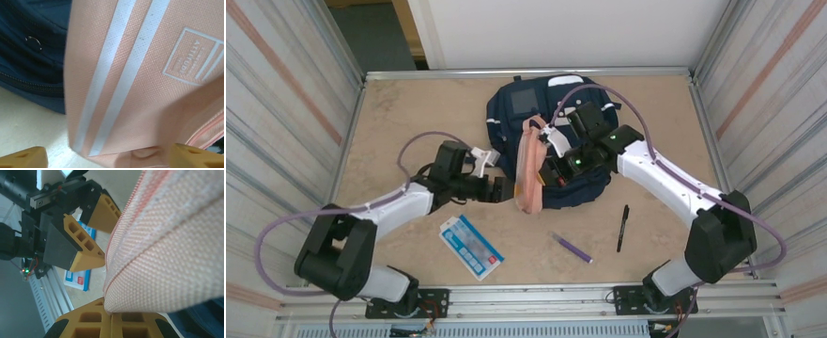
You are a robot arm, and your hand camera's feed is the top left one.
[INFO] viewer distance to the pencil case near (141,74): 3 in
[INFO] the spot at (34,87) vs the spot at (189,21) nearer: the spot at (189,21)
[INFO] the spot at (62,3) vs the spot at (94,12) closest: the spot at (94,12)
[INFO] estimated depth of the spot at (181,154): 3 in
